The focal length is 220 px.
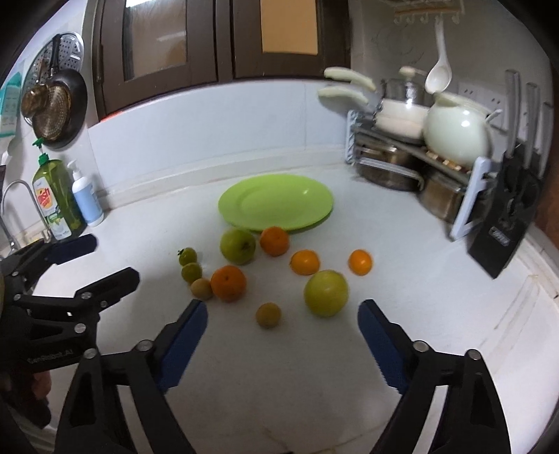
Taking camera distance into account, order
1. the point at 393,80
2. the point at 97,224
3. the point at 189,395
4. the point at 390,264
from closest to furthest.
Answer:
the point at 189,395, the point at 390,264, the point at 393,80, the point at 97,224

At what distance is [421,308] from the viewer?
22.3 centimetres

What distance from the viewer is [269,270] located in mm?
288

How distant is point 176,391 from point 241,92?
1.890 ft

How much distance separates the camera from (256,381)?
172mm

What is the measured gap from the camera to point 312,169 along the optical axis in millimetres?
572

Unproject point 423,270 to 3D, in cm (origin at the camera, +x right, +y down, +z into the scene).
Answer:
(21.0, 4.6, 27.1)

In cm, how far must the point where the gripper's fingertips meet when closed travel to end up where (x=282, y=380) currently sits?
10.7

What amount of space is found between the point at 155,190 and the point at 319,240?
447 millimetres

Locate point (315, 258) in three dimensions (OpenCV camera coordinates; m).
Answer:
(0.041, 0.023, 0.267)

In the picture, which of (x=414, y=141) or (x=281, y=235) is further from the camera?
(x=414, y=141)

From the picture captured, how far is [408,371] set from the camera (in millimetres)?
55

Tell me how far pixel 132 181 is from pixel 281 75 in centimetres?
50.1

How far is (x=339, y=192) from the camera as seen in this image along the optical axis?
462 mm

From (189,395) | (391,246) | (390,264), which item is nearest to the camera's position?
(189,395)

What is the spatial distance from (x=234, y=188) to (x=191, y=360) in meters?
0.355

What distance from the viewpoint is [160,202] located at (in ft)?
1.524

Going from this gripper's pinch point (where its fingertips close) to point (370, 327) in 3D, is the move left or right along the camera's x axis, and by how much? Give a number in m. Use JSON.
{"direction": "right", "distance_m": 0.040}

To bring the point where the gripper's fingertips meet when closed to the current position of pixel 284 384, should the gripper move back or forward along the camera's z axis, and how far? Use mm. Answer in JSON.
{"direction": "forward", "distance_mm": 41}

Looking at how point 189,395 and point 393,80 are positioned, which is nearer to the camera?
point 189,395

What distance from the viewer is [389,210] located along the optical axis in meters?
0.402

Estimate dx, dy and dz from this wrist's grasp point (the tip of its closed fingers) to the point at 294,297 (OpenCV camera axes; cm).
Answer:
(1.2, 3.2, 12.4)

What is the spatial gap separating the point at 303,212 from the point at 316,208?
0.025 metres

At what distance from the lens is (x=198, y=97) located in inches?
15.79

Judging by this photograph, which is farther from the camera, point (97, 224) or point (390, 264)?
point (97, 224)

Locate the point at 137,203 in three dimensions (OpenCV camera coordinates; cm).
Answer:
(-39.2, -9.9, 47.6)

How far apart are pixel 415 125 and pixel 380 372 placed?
472mm
